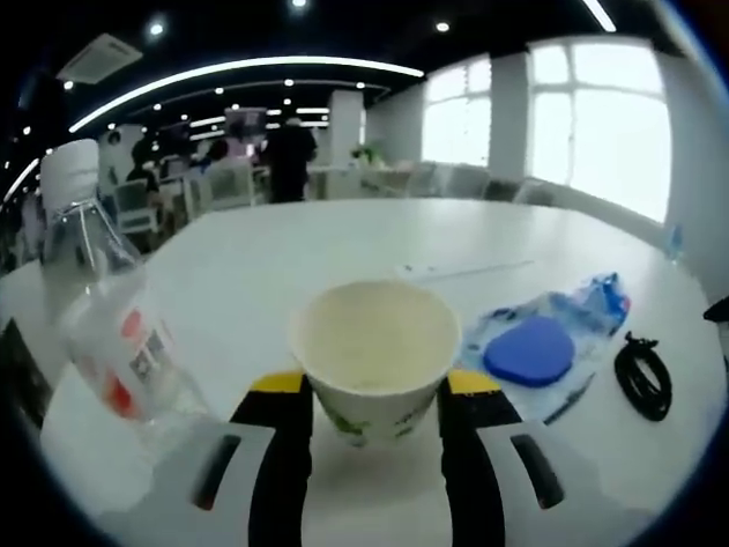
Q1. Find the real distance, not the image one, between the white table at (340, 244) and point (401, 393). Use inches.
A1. approximately 15 in

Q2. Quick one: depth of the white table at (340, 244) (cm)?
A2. approximately 43 cm

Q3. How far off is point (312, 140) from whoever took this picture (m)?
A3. approximately 2.19 m

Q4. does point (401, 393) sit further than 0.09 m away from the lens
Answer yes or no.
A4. no

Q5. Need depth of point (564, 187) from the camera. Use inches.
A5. approximately 69 in

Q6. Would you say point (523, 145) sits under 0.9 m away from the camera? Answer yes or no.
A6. no

